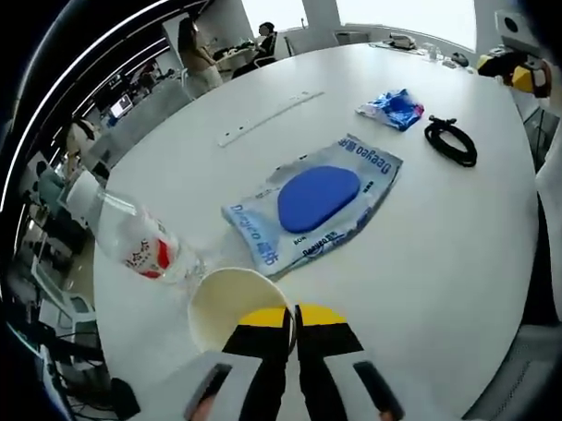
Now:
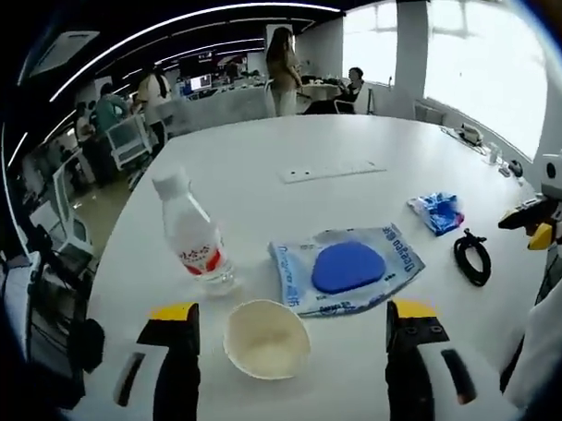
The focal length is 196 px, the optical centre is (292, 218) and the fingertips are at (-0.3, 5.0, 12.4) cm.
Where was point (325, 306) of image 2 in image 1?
[309, 248]
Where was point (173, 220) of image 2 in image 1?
[111, 234]
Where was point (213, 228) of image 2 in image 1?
[141, 217]
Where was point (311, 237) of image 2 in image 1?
[264, 183]
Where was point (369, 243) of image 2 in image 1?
[329, 162]
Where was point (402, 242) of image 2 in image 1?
[366, 147]
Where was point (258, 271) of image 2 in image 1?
[225, 244]
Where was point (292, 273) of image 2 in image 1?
[257, 229]
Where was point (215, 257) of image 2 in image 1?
[161, 248]
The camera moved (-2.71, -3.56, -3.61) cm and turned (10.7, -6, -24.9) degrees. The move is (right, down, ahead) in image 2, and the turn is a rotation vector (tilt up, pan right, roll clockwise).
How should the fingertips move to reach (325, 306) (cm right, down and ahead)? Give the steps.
Match in image 1: (309, 248)
Lens distortion: too large to triangulate
Depth by eye: about 22.2 cm
Right of the camera: about 4.1 cm
Down from the camera: about 11.0 cm
From the fingertips = (right, down, depth) - fingertips = (4.1, 11.0, 22.2) - (-0.3, 5.0, 12.4) = (4.4, 6.0, 9.8) cm
Would the fingertips close on that exact spot? no
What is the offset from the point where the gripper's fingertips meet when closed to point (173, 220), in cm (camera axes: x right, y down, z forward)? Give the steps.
Match in image 1: (111, 234)
Lens distortion: too large to triangulate
Depth by eye: about 14.9 cm
Right of the camera: about -10.5 cm
Down from the camera: about 0.2 cm
From the fingertips = (right, down, depth) - fingertips = (-10.5, 0.2, 14.9) - (-0.3, 5.0, 12.4) = (-10.2, -4.8, 2.5) cm
Would the fingertips close on that exact spot? no
